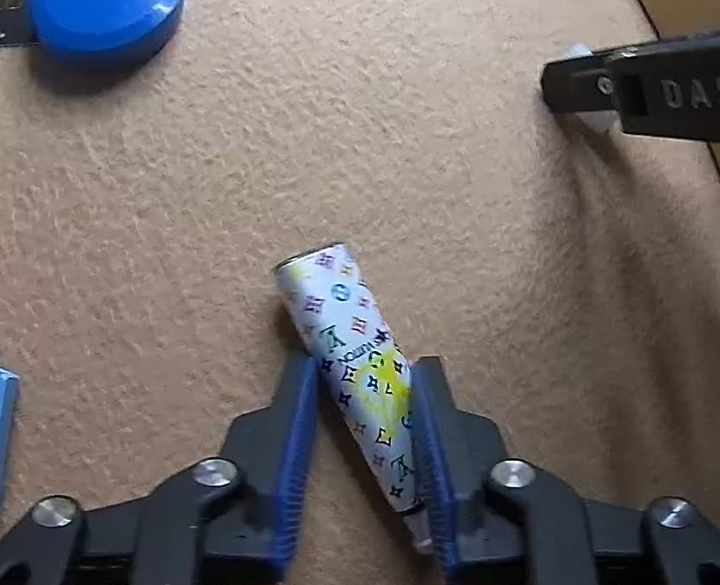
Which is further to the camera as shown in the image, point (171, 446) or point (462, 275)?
point (462, 275)

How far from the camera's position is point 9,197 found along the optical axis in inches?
4.78

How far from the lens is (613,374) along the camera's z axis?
0.155 m

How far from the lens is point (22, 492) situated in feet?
0.355

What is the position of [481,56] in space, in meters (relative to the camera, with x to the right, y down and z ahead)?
(0.043, -0.081, 0.170)

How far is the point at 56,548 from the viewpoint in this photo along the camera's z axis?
62 mm

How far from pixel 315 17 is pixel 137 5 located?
58 mm

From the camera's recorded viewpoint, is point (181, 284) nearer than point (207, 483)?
No

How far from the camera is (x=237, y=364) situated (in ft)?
0.425

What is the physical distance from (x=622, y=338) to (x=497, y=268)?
0.051 meters

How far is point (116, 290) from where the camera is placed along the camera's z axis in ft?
0.411

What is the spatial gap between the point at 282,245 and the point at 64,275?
5.8 centimetres

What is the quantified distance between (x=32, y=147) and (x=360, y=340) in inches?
4.11

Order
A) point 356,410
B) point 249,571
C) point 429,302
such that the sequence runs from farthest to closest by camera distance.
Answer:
1. point 429,302
2. point 356,410
3. point 249,571

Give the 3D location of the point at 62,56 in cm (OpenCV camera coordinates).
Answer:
(-8.6, -6.6, 12.6)

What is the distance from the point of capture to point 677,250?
0.570 ft

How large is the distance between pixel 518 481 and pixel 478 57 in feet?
0.467

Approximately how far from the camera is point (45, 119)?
5.04 inches

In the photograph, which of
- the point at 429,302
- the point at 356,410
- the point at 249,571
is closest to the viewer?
the point at 249,571

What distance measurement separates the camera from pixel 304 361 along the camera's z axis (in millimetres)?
120

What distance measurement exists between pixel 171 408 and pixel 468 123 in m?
0.121

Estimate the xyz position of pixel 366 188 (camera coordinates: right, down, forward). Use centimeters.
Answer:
(0.2, -2.9, 14.8)

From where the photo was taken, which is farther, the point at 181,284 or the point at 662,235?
the point at 662,235
